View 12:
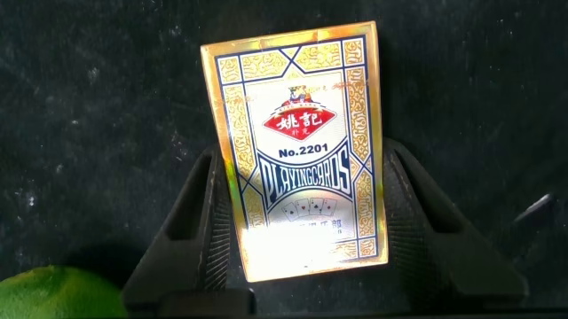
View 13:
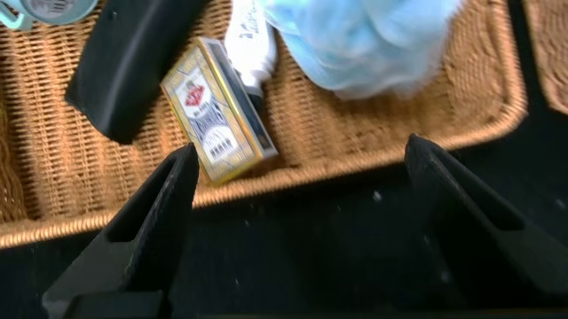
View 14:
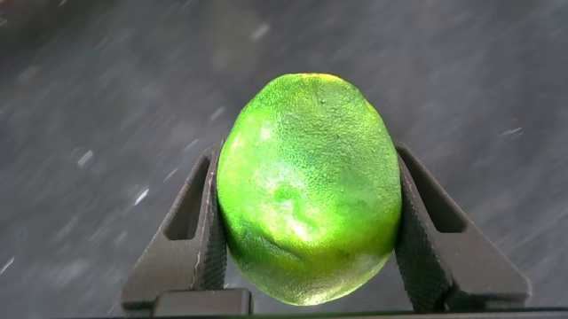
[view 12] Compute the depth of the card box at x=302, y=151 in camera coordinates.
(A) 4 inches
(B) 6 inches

(A)

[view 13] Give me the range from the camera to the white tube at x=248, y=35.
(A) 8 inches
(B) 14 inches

(A)

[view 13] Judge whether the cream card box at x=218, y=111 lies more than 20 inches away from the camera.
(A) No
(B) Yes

(A)

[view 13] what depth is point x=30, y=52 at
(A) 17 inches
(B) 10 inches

(B)

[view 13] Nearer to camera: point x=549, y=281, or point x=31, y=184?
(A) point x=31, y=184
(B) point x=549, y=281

(B)

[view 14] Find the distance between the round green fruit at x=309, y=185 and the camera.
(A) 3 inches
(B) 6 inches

(A)

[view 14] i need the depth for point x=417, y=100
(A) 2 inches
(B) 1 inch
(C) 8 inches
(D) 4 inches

(C)

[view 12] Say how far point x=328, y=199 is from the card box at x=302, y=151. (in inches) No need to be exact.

1 inch

